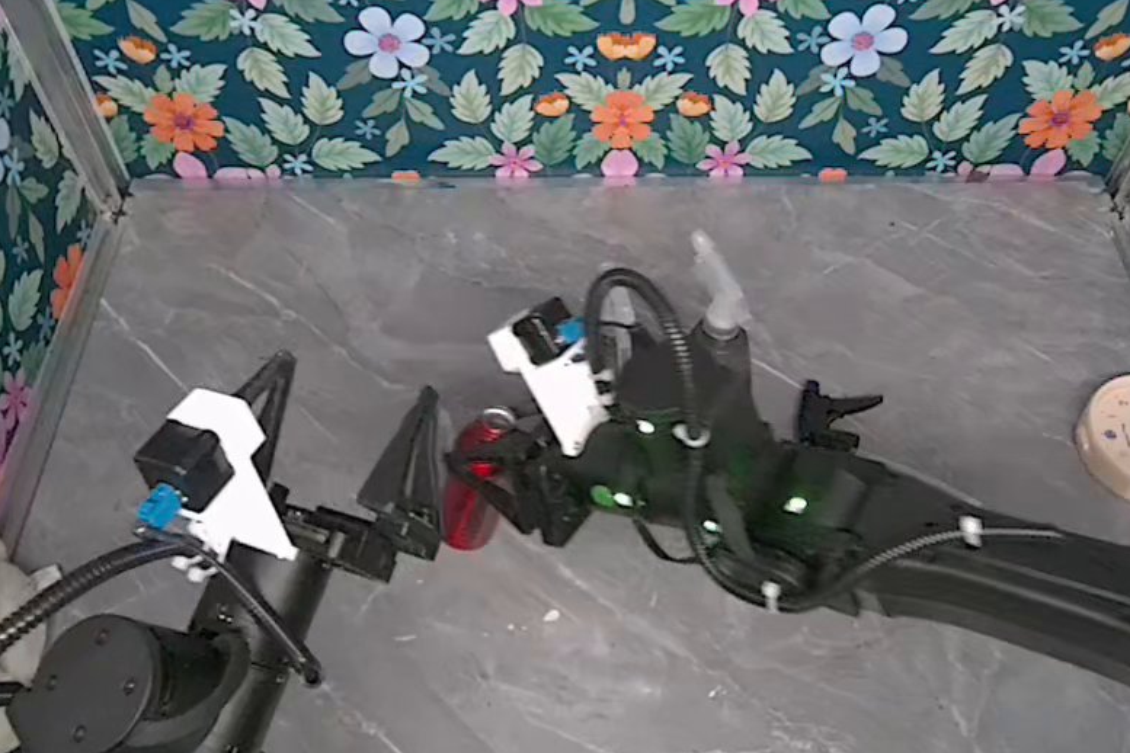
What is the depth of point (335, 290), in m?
1.138
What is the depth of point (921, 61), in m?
1.139
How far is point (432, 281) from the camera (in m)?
1.148
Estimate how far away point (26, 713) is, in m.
0.446
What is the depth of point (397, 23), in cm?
110.6
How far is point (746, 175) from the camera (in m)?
1.259
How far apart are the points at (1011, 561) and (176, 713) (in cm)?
38.5
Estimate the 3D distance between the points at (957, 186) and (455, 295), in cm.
60.1
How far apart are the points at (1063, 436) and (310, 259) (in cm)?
79.0
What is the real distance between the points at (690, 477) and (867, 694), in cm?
40.7
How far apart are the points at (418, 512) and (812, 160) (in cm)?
83.0
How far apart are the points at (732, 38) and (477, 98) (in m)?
0.284
